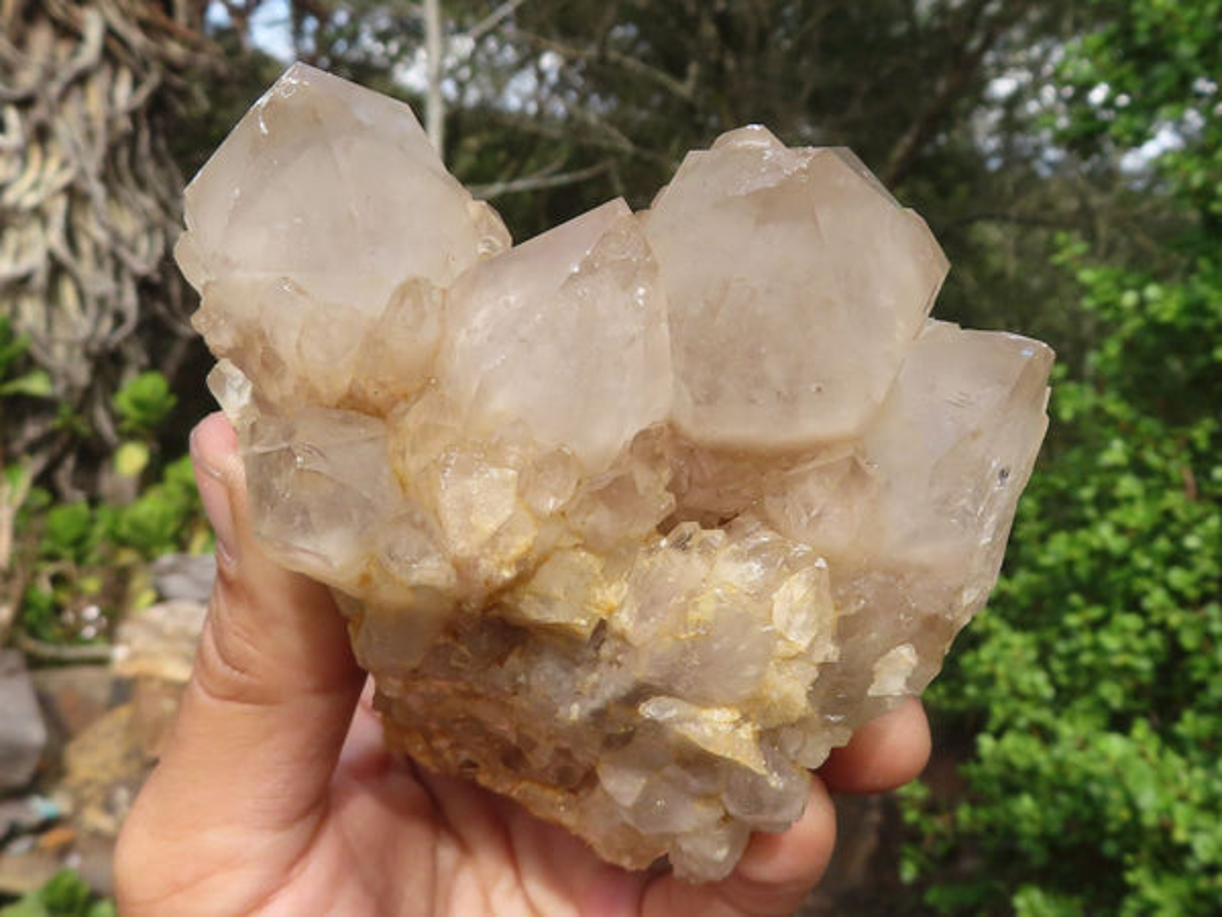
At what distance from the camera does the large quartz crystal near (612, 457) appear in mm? 194 mm
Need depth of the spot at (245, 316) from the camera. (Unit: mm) 195 mm
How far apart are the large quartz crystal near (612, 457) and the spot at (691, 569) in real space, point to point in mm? 20 mm
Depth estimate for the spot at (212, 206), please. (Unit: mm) 196 mm
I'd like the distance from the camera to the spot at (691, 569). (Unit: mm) 195 mm
